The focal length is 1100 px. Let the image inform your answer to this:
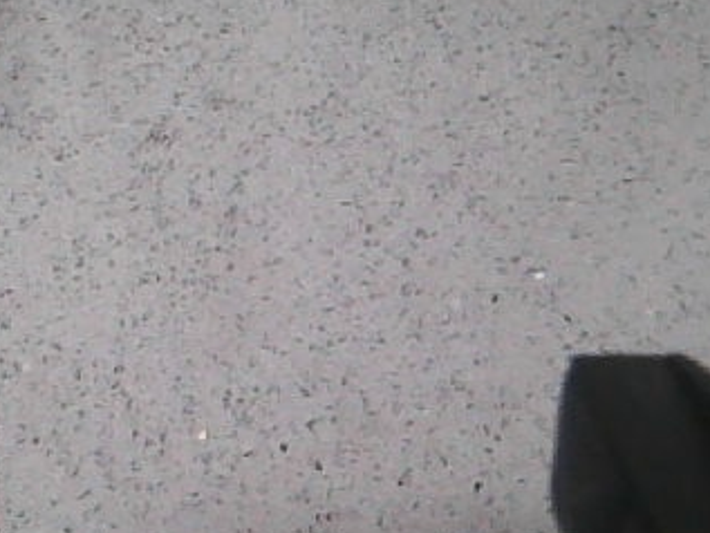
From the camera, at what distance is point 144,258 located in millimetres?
324

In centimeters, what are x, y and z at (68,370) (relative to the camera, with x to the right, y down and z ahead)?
(-8.0, 2.9, 30.8)

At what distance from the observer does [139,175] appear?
1.101 ft

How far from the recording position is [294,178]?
13.37 inches

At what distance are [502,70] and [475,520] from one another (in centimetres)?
14.4

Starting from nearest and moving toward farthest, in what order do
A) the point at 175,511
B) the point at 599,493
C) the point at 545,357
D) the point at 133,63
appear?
the point at 599,493, the point at 175,511, the point at 545,357, the point at 133,63

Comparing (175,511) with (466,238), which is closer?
(175,511)

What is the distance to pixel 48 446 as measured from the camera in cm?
29.9

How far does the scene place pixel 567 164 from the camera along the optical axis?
13.74 inches

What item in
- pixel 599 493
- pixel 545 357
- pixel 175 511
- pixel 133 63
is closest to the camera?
pixel 599 493

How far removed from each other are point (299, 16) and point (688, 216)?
13.8 centimetres

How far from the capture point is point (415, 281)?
32.8 cm

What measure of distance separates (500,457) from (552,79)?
126mm

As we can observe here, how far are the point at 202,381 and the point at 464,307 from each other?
78 mm

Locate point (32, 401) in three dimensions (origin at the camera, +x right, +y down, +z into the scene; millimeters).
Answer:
(-89, 37, 304)

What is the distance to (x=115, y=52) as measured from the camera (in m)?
0.354

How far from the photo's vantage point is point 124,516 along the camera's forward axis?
11.57 inches

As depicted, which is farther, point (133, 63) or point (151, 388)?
point (133, 63)

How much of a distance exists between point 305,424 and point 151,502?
46mm

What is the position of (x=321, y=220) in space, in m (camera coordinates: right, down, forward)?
(-0.010, -0.014, 0.334)

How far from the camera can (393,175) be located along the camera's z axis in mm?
343

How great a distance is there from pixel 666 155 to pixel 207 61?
0.485 ft

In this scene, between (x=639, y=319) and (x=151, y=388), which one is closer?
(x=151, y=388)
